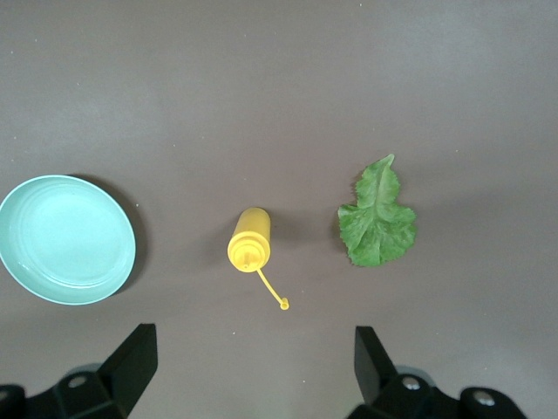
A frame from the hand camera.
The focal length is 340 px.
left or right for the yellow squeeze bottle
Left.
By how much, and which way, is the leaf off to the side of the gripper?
16 centimeters to the right.
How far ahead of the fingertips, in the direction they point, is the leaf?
34 centimeters.
